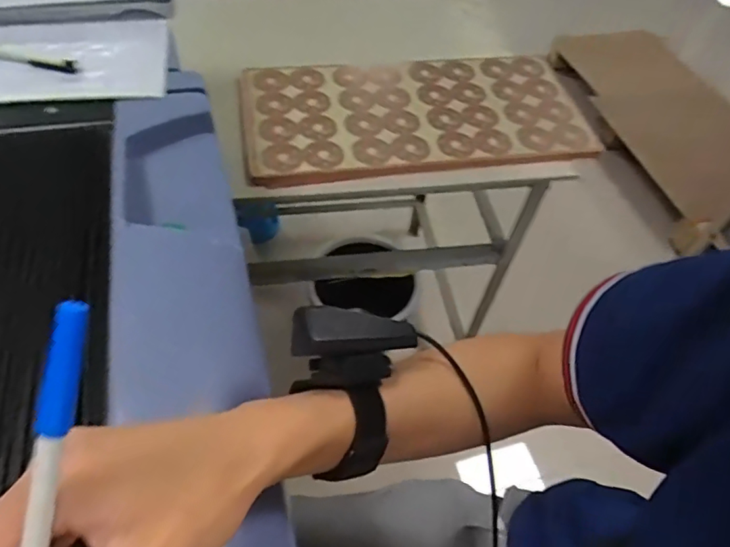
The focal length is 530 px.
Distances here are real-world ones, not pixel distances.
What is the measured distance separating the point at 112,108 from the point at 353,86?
0.454 m

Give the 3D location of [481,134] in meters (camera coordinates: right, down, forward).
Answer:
(0.171, -0.205, 0.776)

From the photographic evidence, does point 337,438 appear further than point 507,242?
No

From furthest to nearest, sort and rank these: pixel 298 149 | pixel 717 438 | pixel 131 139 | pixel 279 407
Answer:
pixel 298 149, pixel 131 139, pixel 279 407, pixel 717 438

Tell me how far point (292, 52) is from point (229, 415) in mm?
1226

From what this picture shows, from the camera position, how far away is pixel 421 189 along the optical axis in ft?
2.426

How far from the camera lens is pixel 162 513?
206 mm

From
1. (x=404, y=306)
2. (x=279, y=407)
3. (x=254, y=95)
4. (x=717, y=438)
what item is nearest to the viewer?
(x=717, y=438)

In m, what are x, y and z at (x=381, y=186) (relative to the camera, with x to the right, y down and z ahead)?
(0.022, -0.120, 0.725)

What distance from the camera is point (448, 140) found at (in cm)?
76.5

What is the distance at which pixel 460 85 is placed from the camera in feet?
2.784

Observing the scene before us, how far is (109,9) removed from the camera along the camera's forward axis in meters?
0.498

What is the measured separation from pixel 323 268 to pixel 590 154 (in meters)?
0.452

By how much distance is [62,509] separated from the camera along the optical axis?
0.202m

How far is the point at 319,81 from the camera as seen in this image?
818mm

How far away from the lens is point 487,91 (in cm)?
83.9

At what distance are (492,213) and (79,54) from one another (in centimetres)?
67.0

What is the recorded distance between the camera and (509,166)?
2.437 ft

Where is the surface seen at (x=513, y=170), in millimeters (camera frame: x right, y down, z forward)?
(211, -146, 746)

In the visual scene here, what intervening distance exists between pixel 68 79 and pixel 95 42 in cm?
5.4

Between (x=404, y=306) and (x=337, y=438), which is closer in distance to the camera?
(x=337, y=438)

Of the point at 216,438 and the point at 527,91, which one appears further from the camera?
the point at 527,91
